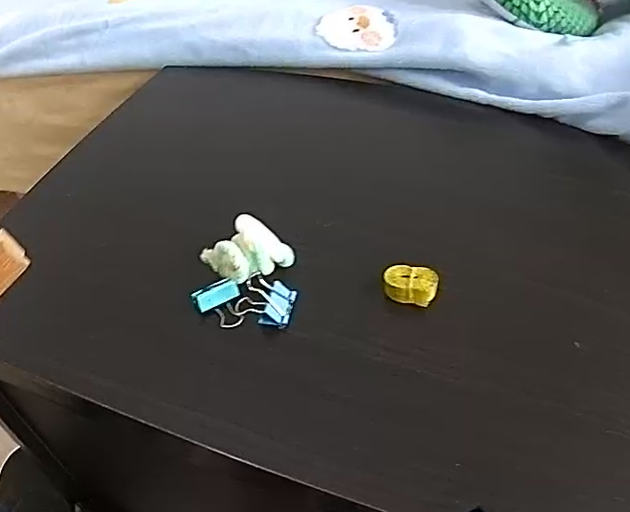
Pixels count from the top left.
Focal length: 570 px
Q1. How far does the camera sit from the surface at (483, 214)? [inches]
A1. 15.3 in.

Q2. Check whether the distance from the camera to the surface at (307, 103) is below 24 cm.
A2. Nope.

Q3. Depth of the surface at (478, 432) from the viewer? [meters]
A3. 0.267 m.

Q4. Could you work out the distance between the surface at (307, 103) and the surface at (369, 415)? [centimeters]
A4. 32.1 cm.

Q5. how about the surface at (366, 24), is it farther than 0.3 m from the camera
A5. Yep.

